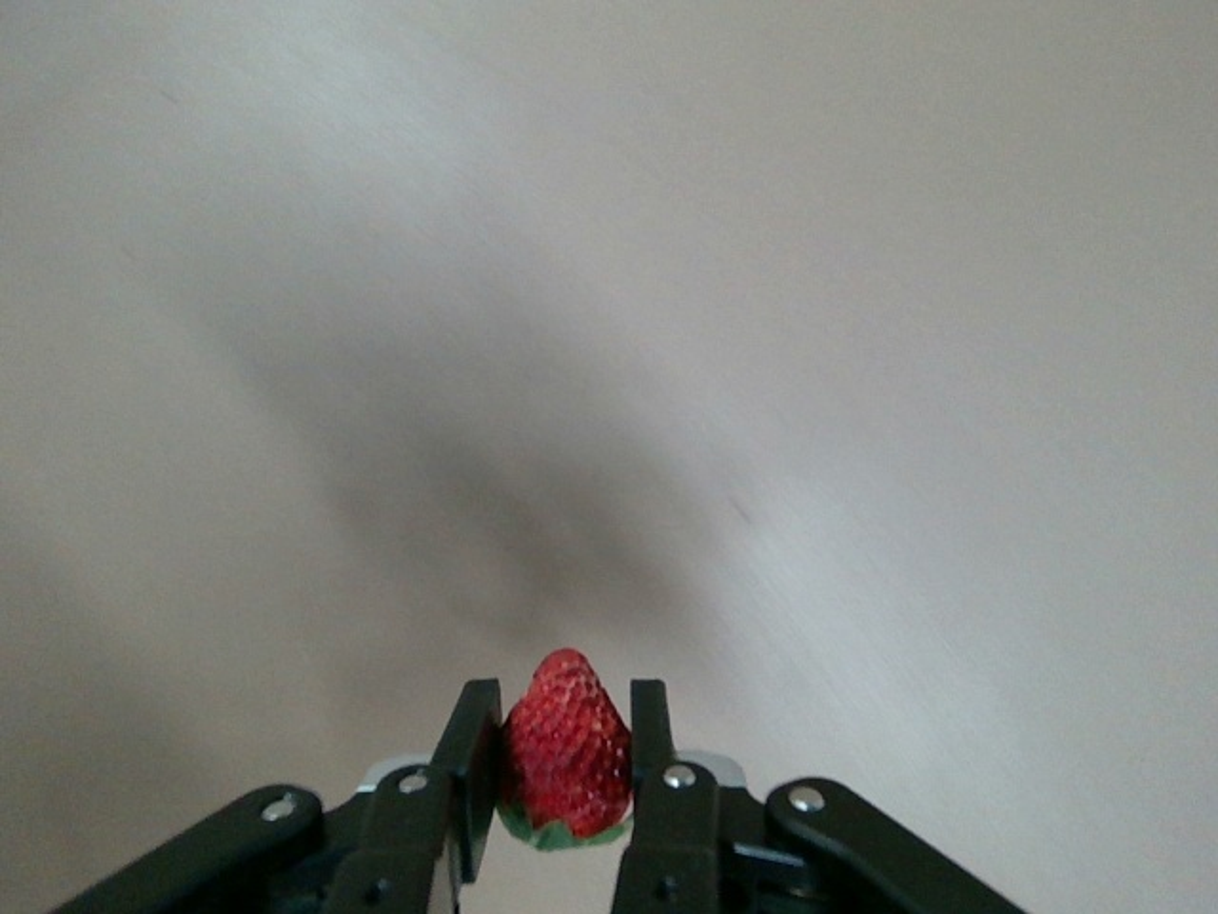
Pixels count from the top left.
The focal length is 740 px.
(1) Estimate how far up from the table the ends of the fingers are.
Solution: I'd estimate 6.7 centimetres.
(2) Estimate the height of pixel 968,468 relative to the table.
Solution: It's 0.0 centimetres up.
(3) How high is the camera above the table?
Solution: It's 23.3 centimetres up.
